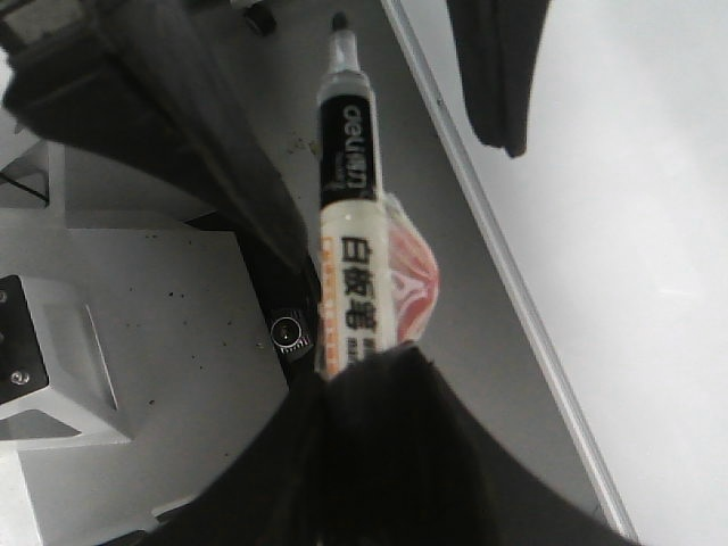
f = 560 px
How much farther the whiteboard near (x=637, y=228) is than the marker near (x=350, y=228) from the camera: 8 inches.
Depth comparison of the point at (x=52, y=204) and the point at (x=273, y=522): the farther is the point at (x=52, y=204).
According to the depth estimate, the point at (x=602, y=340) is 14 inches from the camera.
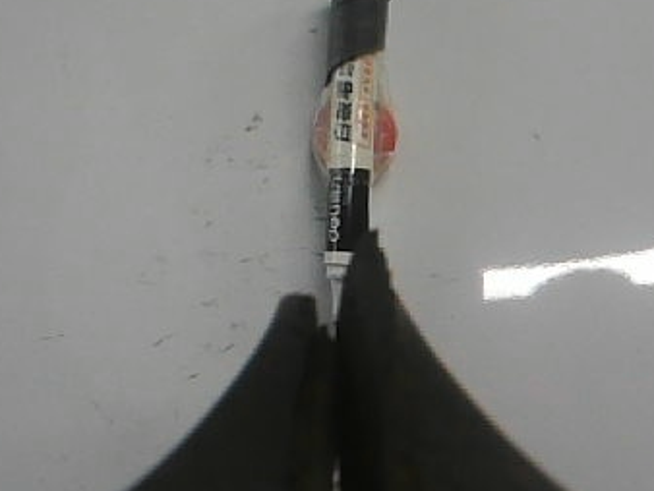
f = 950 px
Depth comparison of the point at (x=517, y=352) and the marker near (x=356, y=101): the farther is the point at (x=517, y=352).
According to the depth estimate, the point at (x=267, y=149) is 13 inches from the camera.
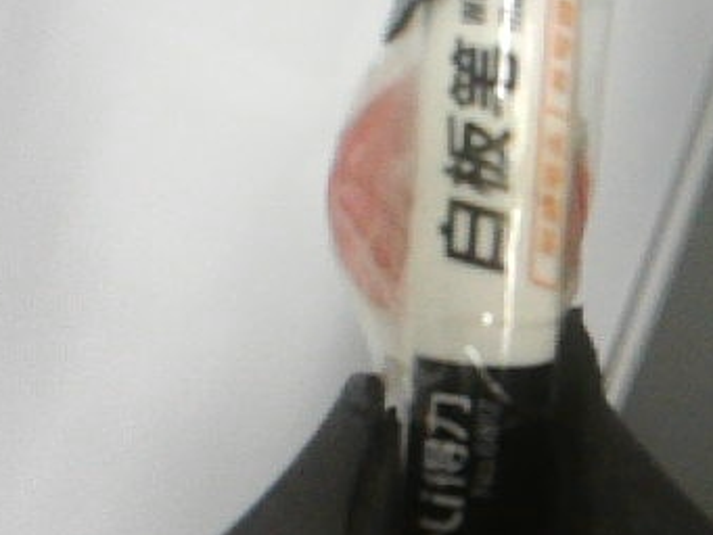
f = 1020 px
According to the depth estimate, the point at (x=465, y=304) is 4 inches from the camera.
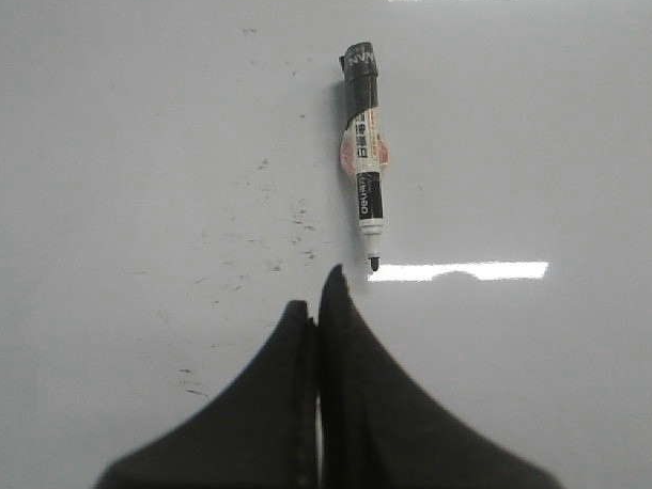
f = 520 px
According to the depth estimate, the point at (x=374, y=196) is 12 inches from the camera.
